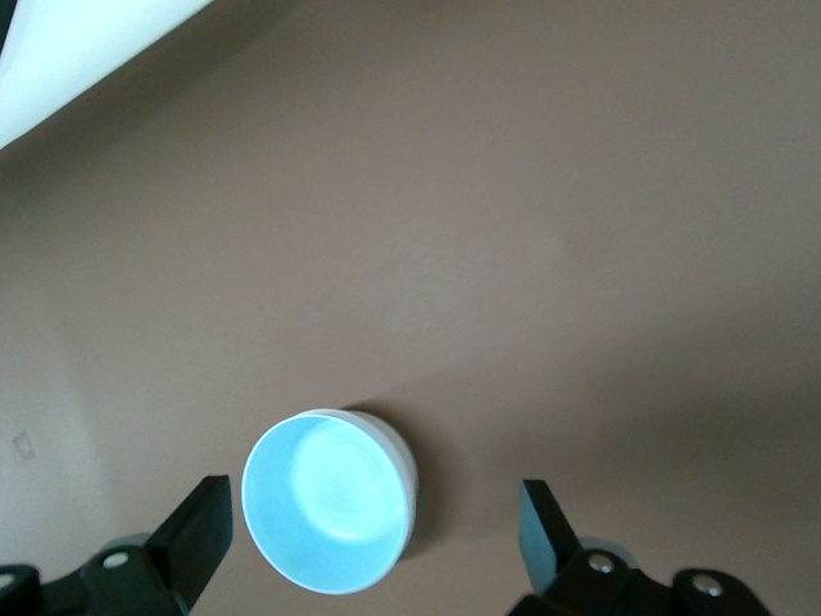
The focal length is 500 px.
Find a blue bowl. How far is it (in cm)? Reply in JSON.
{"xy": [329, 478], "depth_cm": 36.7}
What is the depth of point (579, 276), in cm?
32.6
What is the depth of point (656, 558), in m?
0.311
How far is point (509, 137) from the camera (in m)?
0.340
